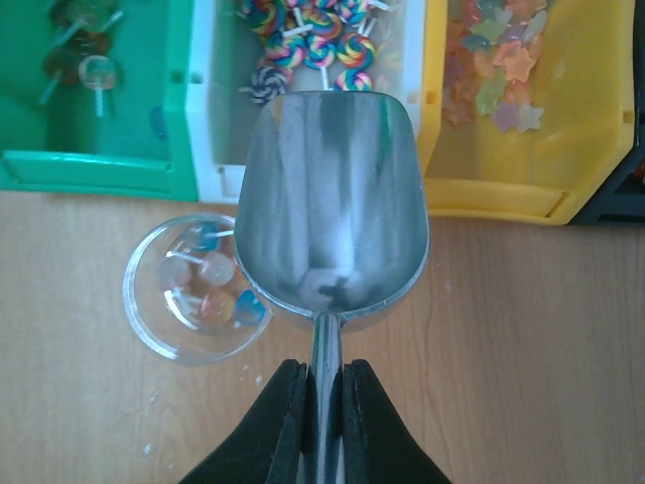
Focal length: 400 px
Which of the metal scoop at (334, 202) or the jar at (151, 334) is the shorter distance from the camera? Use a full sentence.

Between the metal scoop at (334, 202) and the jar at (151, 334), the lens is nearest to the metal scoop.

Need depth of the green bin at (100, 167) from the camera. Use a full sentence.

The green bin at (100, 167) has a depth from the camera of 21.9 cm.

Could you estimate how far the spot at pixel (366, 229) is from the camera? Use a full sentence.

The z-distance from the camera to the spot at pixel (366, 229) is 11.0 cm.

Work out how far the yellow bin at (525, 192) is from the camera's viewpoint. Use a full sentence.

The yellow bin at (525, 192) appears at a camera distance of 24.0 cm.

